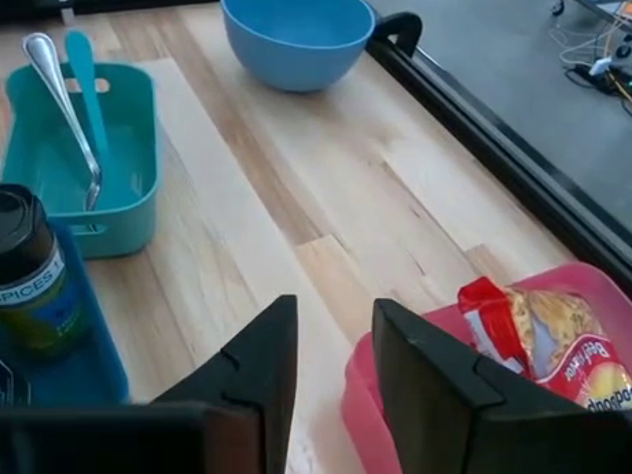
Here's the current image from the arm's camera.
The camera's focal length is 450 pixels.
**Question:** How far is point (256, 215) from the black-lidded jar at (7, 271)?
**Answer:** about 19.2 centimeters

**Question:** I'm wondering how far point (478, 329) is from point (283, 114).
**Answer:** about 29.0 centimeters

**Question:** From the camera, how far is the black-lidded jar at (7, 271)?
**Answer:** about 18.5 centimeters

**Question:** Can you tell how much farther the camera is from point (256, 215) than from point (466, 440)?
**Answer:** about 29.3 centimeters

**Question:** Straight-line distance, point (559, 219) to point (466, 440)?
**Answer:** about 39.1 centimeters

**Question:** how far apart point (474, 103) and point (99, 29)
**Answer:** about 203.2 centimeters

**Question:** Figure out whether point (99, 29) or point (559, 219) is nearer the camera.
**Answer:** point (559, 219)

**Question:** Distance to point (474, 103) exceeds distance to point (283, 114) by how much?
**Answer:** about 175.1 centimeters

